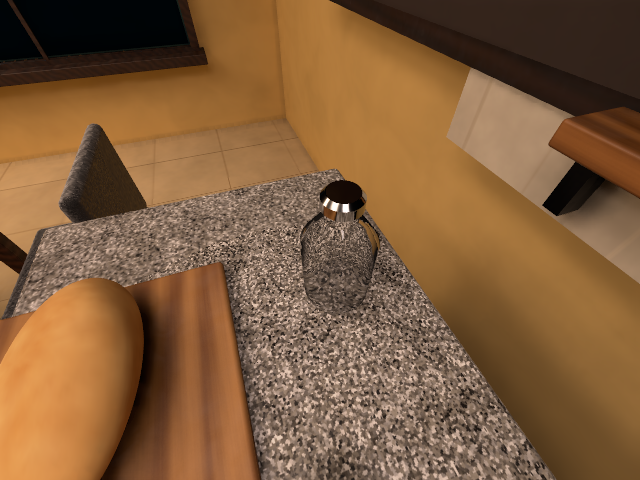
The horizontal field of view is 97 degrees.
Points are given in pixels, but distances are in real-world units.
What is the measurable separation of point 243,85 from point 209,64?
31.0 cm

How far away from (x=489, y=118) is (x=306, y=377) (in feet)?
2.053

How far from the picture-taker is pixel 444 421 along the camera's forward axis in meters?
0.350

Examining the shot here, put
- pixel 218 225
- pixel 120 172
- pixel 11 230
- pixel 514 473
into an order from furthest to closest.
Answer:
1. pixel 11 230
2. pixel 120 172
3. pixel 218 225
4. pixel 514 473

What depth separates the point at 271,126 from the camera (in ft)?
9.123

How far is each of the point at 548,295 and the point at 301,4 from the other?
201.1cm

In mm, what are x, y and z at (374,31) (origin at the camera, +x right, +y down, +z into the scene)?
(213, -816, 1114)

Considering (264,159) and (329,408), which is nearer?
(329,408)

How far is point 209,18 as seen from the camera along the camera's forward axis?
2152 millimetres

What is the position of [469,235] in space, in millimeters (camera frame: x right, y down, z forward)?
(480, -14, 914)

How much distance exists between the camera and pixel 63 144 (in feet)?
7.860

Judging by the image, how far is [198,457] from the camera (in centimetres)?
31.2

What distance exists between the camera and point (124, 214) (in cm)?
59.7

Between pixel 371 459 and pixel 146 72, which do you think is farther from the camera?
pixel 146 72

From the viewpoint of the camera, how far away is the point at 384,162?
1.296 meters

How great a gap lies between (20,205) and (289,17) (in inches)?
90.89

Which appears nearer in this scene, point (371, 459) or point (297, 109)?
point (371, 459)

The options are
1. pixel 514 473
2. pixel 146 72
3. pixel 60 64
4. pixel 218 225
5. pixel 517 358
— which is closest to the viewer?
pixel 514 473

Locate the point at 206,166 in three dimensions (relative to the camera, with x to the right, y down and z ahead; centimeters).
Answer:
(-92.6, -59.9, 232.2)

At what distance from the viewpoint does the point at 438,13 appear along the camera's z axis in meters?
0.644

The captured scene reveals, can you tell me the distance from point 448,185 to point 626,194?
53.3 cm

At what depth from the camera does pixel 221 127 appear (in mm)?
2746

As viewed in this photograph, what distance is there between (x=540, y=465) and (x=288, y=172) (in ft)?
7.090
